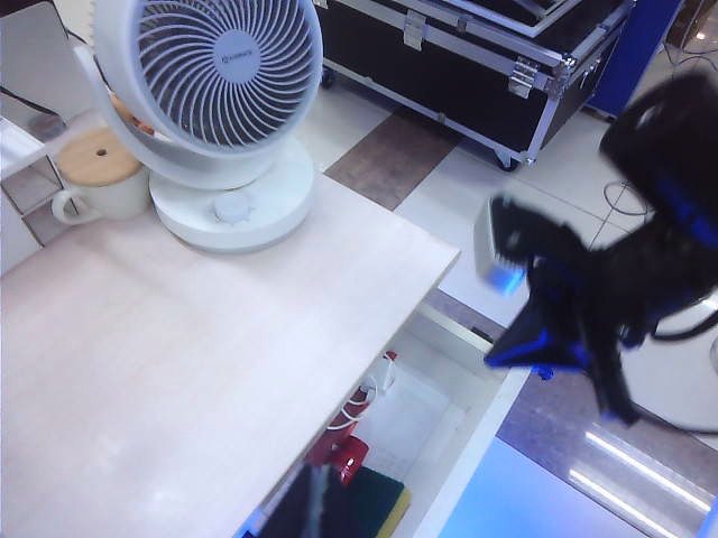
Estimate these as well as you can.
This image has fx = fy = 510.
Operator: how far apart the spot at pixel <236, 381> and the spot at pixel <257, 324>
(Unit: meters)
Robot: 0.071 meters
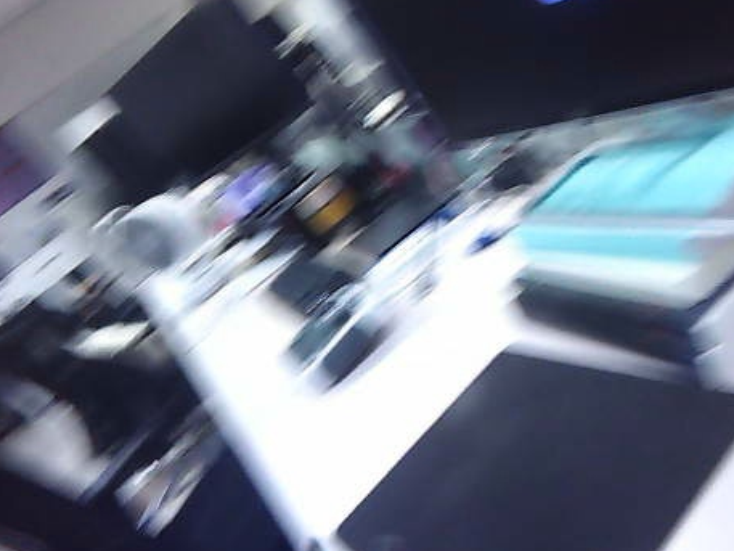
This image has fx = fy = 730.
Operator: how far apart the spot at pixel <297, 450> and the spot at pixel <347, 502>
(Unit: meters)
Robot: 0.187 meters
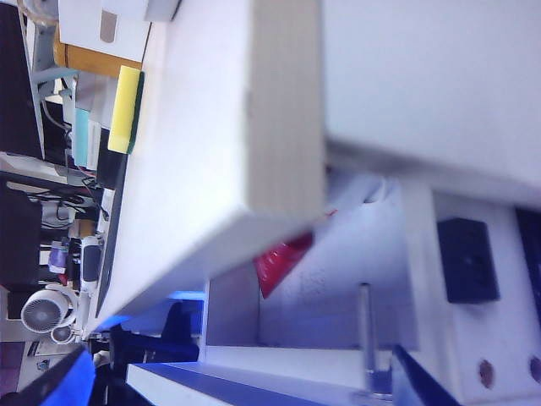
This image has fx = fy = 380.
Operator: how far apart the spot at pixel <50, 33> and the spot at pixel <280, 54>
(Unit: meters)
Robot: 0.763 meters
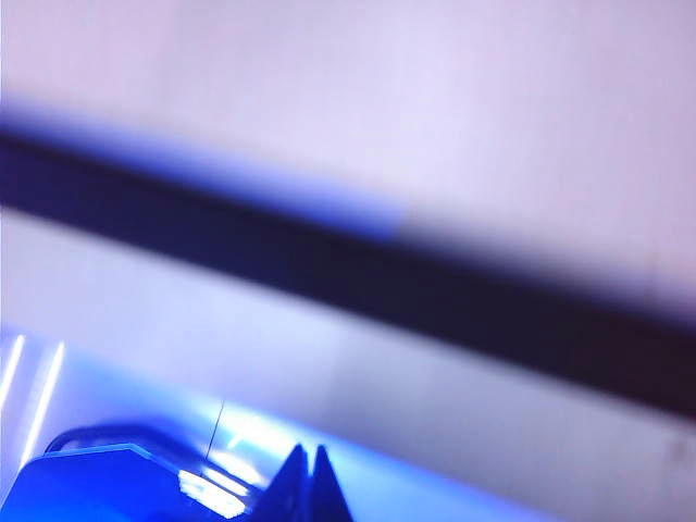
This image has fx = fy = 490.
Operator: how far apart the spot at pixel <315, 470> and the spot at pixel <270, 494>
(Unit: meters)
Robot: 0.009 meters
